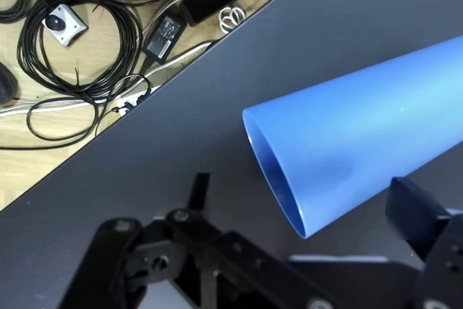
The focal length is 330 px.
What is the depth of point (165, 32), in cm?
91.7
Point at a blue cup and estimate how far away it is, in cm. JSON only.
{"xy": [344, 135], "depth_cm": 17.7}
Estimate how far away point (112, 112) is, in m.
0.96
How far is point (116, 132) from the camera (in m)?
0.24
